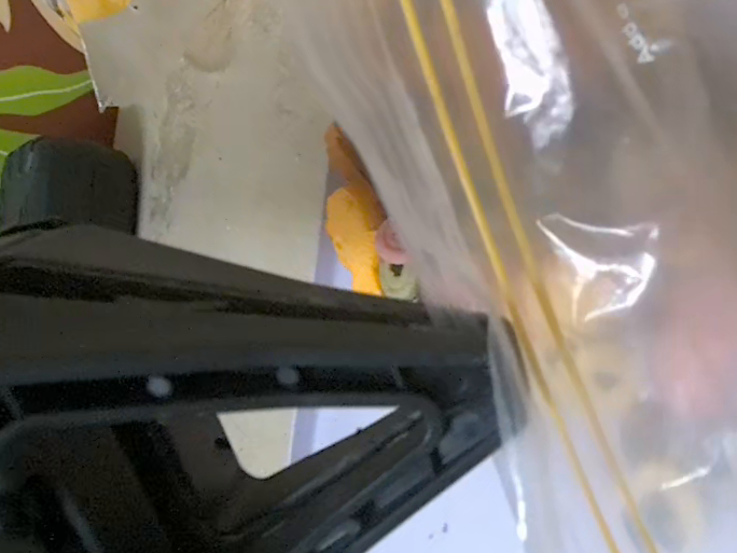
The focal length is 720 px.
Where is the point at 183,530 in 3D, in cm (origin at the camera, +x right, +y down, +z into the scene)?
(-2.7, 3.9, 13.7)

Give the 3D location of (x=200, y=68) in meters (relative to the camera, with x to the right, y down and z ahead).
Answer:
(-0.113, -0.145, 0.616)

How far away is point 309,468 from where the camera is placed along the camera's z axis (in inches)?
5.31

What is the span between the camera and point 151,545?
0.132 meters

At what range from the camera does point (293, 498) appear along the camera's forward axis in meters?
0.133

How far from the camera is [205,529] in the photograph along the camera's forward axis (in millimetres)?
137

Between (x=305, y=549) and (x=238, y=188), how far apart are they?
0.434 metres

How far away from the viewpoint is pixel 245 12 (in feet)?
1.831

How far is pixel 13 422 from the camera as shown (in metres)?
0.111

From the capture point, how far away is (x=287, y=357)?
0.112m

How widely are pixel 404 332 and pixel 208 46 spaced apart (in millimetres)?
531

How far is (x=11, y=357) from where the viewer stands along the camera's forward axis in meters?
0.110

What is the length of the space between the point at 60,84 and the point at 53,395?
0.747m

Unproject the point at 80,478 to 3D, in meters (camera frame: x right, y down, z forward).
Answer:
(-0.037, 0.026, 0.122)

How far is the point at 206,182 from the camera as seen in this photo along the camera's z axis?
584 mm
